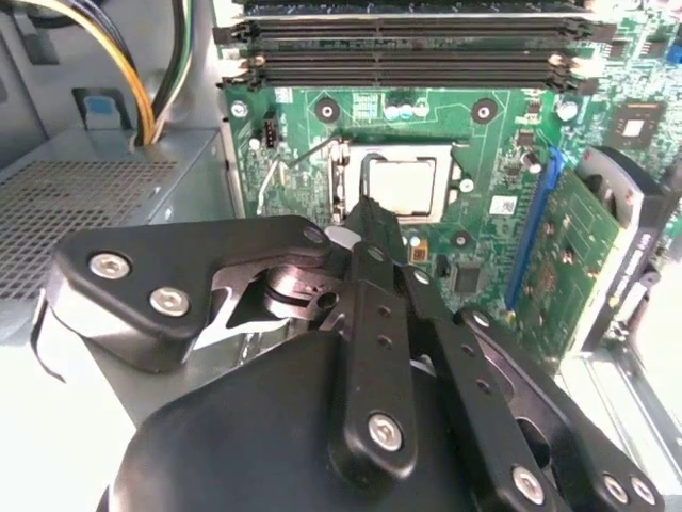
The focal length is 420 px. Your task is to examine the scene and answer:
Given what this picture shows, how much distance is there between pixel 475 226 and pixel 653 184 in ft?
0.313

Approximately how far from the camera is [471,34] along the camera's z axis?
0.176 m

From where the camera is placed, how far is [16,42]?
20.3 cm

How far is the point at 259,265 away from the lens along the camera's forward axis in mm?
101

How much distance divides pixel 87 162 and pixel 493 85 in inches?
7.48

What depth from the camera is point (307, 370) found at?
0.079m

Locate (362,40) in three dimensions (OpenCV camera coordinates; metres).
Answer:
(0.010, -0.093, 0.184)

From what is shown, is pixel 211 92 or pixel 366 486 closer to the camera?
pixel 366 486

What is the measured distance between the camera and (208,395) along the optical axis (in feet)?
0.217

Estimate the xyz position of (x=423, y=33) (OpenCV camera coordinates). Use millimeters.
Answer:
(35, -92, 177)

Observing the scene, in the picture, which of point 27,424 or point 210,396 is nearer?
point 210,396

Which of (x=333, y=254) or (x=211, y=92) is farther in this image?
(x=211, y=92)

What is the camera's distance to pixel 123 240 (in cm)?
8.0

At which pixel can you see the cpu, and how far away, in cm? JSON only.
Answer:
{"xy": [404, 185], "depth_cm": 21.9}

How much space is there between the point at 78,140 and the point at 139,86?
0.217ft

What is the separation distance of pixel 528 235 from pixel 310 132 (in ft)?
0.429

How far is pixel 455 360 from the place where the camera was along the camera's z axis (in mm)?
91

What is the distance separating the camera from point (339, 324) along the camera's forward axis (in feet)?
0.318
